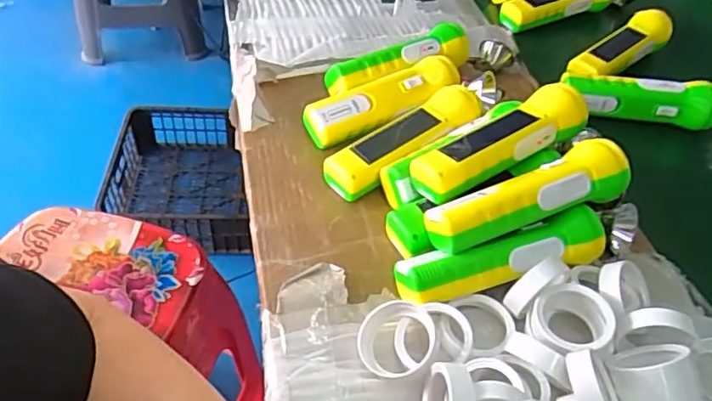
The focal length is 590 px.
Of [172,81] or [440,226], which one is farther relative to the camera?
[172,81]

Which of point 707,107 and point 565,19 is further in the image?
point 565,19

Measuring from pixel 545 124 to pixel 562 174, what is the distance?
0.177ft

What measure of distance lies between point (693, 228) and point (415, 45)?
351mm

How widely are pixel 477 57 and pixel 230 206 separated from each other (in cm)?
99.8

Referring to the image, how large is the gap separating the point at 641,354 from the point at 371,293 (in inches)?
7.32

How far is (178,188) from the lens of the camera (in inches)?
60.36

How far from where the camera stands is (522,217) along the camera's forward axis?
42.0 centimetres

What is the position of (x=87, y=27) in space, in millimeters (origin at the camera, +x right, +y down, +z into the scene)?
(-811, -523, 1772)

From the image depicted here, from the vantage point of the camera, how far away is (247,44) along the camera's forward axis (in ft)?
2.148

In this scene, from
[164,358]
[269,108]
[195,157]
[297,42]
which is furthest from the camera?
[195,157]

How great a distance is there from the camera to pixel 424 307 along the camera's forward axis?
0.402 meters

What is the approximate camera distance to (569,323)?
0.435 m

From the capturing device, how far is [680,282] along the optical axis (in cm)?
44.6

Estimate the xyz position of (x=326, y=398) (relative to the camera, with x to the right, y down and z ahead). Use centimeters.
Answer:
(-1.9, 12.8, 37.9)

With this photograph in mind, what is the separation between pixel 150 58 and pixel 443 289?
1683mm

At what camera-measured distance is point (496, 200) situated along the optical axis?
1.352 ft

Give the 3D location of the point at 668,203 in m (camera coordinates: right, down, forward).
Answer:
(0.329, 0.003, 0.618)

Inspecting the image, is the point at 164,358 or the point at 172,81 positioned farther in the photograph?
the point at 172,81

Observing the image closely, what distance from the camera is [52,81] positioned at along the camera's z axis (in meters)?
1.856

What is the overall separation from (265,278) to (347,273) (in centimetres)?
6.3

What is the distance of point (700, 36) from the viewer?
37.73 inches

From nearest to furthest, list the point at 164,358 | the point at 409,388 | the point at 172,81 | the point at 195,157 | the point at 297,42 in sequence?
the point at 164,358 < the point at 409,388 < the point at 297,42 < the point at 195,157 < the point at 172,81
